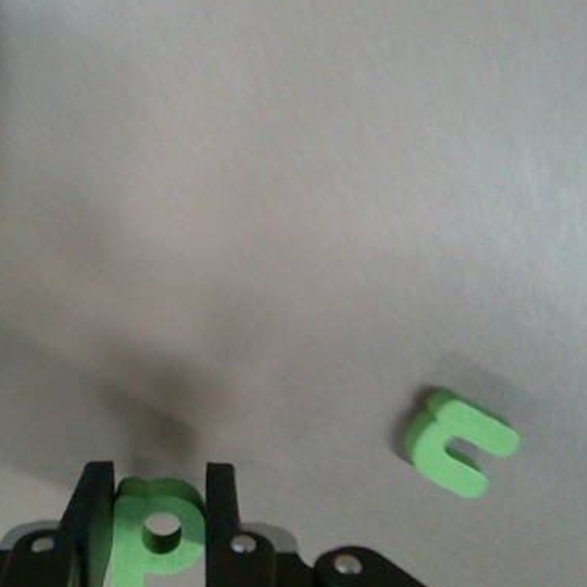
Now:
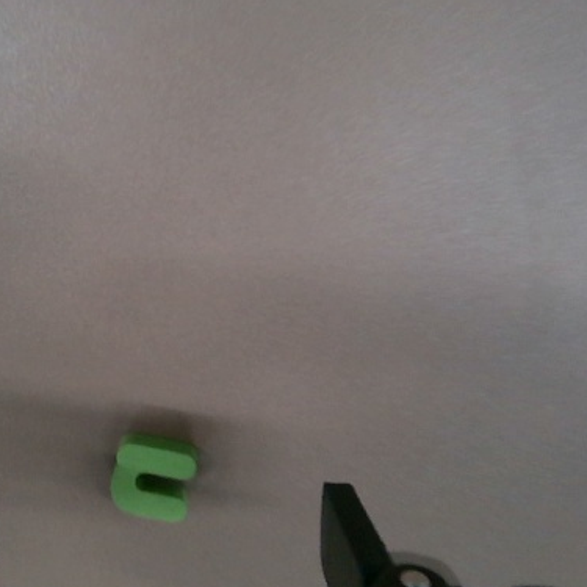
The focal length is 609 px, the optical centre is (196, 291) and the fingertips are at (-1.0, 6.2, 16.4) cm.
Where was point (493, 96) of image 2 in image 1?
out of view
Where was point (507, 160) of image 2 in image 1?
out of view
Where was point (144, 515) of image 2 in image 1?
[439, 484]
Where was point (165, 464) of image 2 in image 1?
[486, 432]
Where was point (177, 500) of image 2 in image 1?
[478, 473]
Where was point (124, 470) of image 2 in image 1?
[439, 431]
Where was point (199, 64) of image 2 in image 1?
out of view
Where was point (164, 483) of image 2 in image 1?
[471, 452]
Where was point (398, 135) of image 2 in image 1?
out of view
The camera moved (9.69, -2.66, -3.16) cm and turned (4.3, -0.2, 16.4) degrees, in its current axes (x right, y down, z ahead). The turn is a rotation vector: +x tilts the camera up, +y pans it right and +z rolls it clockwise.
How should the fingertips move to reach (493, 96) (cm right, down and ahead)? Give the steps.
Match in image 1: out of view, so can't triangulate
Depth by eye ≈ 17.2 cm
Right of the camera = (x - centre x) * depth / focal length = (493 - 196) * 17.2 / 609 = 8.4 cm
Down from the camera = (y - centre y) * depth / focal length = (96 - 291) * 17.2 / 609 = -5.5 cm
From the fingertips = (right, down, depth) - fingertips = (8.4, -5.5, 17.2) - (-1.0, 6.2, 16.4) = (9.4, -11.7, 0.8) cm
Between the fingers? no
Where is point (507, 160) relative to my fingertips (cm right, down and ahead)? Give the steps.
Match in image 1: out of view, so can't triangulate
Depth by eye ≈ 17.5 cm
Right of the camera ≈ 9.1 cm
Down from the camera ≈ -3.8 cm
From the fingertips = (right, down, depth) - fingertips = (9.1, -3.8, 17.5) - (-1.0, 6.2, 16.4) = (10.1, -10.0, 1.1) cm
Between the fingers? no
